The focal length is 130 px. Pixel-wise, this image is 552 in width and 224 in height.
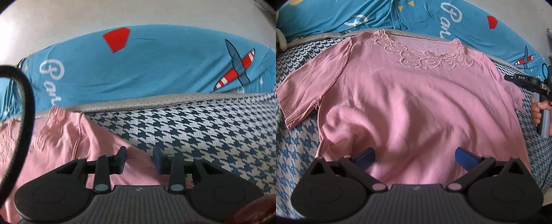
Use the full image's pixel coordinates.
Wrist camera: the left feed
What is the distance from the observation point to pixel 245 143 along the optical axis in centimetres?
16.0

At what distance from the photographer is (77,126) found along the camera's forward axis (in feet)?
0.67

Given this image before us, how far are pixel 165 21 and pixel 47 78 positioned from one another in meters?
0.35

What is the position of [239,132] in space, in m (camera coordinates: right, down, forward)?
(0.177, 0.023, 0.179)

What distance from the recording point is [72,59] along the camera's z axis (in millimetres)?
254

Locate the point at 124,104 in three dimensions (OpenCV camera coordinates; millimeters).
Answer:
(-31, -30, 269)

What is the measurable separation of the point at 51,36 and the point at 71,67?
0.19 m

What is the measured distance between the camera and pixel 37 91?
0.913 ft

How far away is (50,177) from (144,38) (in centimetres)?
28.5

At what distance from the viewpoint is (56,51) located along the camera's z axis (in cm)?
24.8

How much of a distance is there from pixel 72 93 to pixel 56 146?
153 mm

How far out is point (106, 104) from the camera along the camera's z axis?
0.28 m

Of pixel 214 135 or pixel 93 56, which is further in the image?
pixel 93 56

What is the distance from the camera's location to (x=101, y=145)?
158 mm

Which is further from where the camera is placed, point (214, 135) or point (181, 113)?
point (181, 113)

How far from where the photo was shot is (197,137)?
0.19 m
